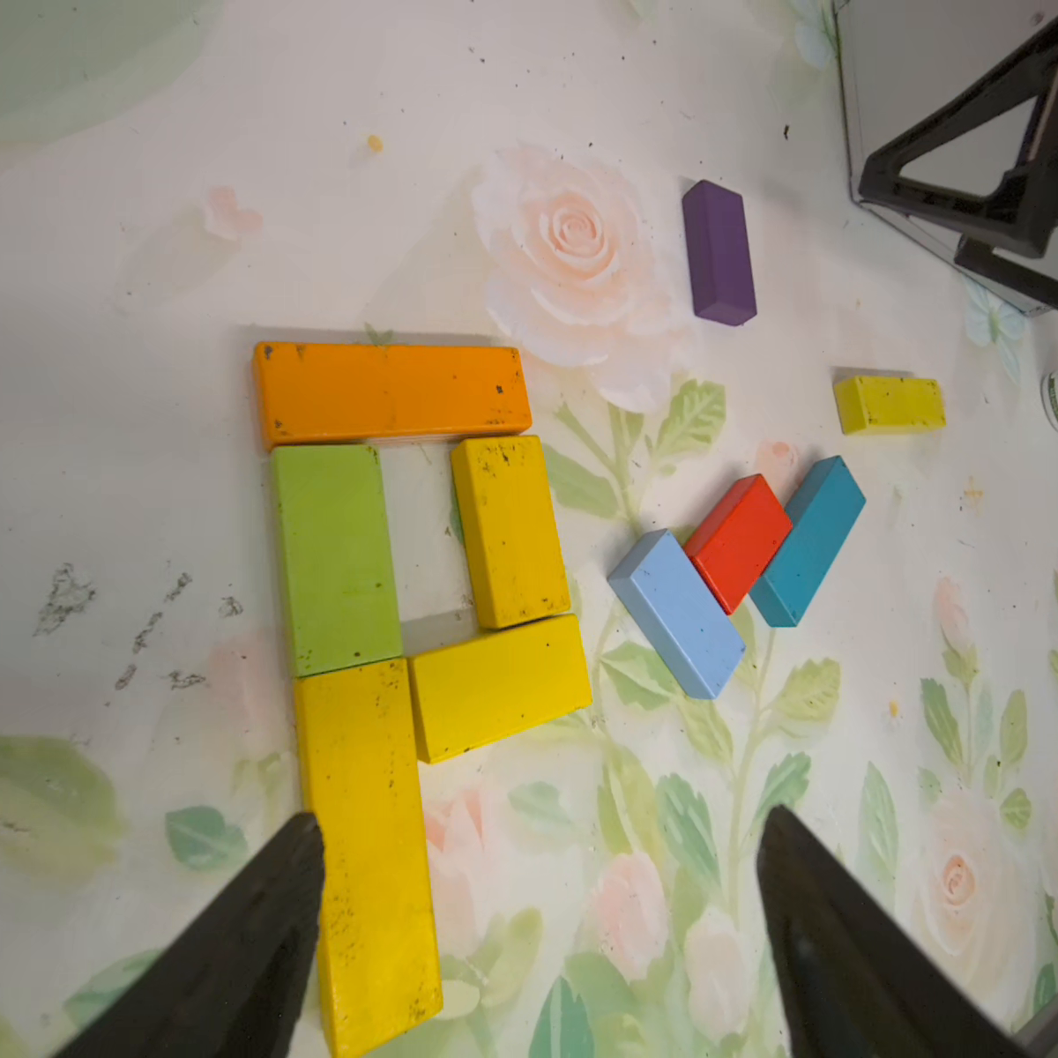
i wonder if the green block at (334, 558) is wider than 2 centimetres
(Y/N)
Y
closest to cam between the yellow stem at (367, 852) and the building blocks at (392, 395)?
yellow stem
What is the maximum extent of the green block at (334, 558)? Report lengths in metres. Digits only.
0.061
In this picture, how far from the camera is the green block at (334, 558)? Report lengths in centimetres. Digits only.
16.9
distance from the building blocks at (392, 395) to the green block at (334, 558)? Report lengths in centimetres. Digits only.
5.1
